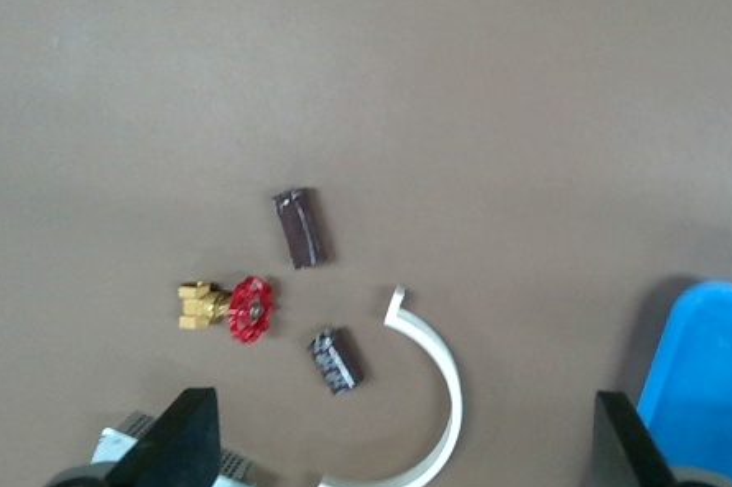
- the red valve at (252,296) span (metres): 0.05
